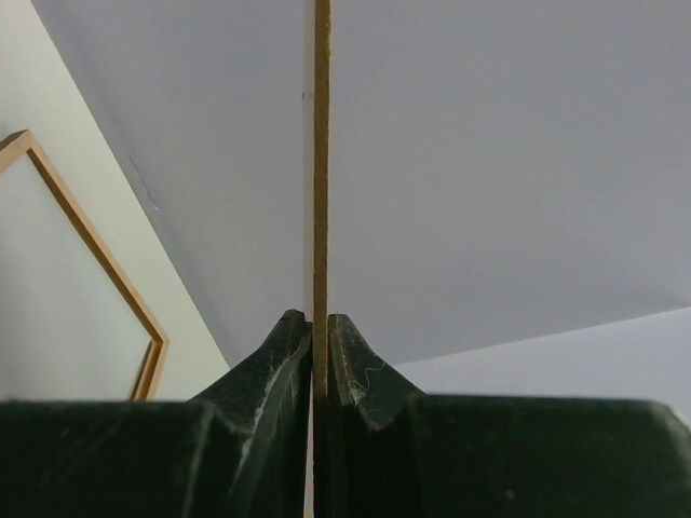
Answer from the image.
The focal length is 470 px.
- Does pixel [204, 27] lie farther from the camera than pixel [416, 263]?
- No
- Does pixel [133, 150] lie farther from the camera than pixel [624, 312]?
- No
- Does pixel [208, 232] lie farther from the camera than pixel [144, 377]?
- Yes
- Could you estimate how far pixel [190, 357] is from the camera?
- 0.770 meters
